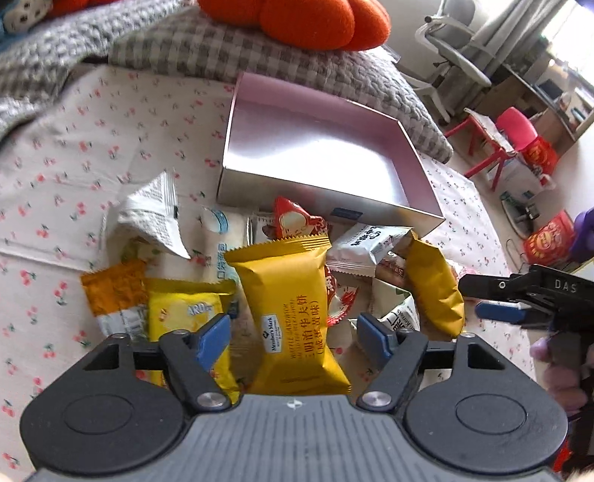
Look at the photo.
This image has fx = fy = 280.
Distance from camera to the orange pumpkin cushion at column 310, row 16 minus distance to the empty pink box at column 295, row 189: what is it? [millimetres] About 55 millimetres.
Camera-to-small yellow packet at column 182, row 313 range? [millimetres] About 163 millimetres from the camera.
For this photo, is the yellow waffle-sandwich packet at column 288, row 298 or the grey checked pillow at column 220, row 53 closer to the camera? The yellow waffle-sandwich packet sits closer.
